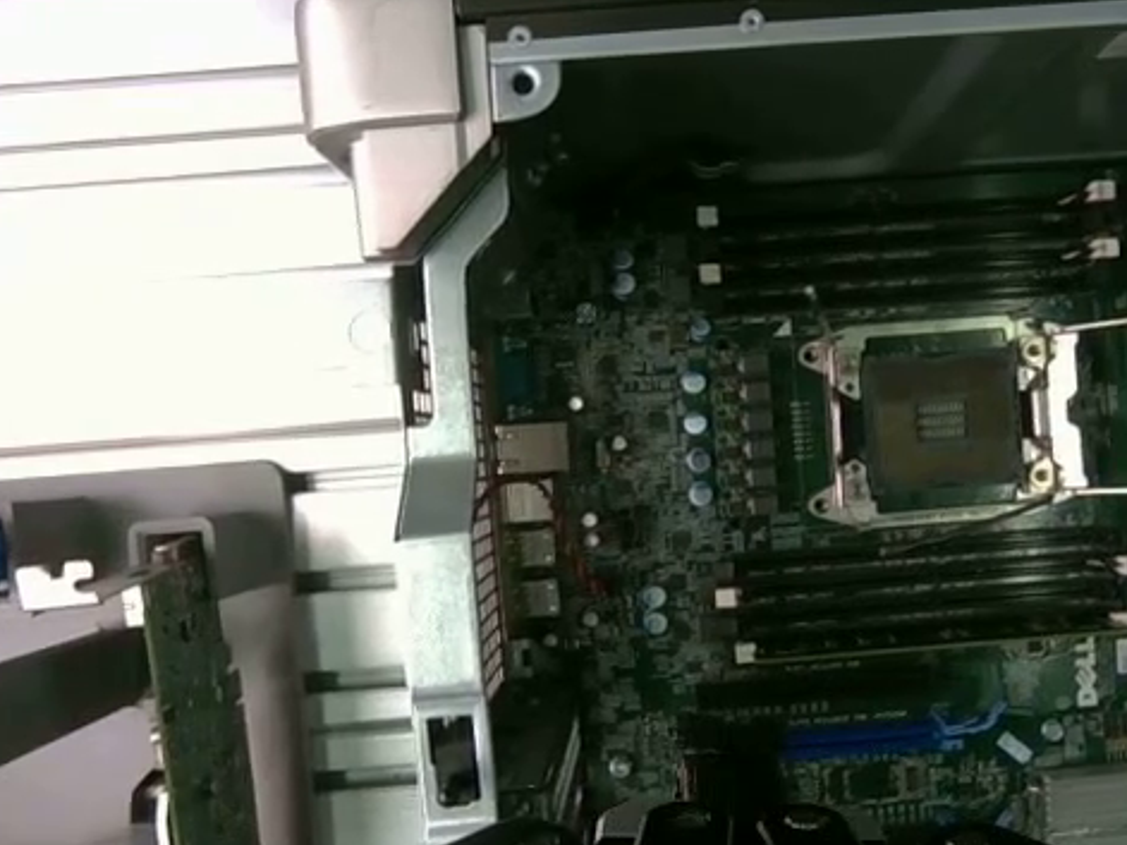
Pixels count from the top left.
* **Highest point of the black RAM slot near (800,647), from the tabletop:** 1.5 in
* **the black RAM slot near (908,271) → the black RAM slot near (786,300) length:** 1.8 in
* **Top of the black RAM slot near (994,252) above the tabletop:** 1.0 in
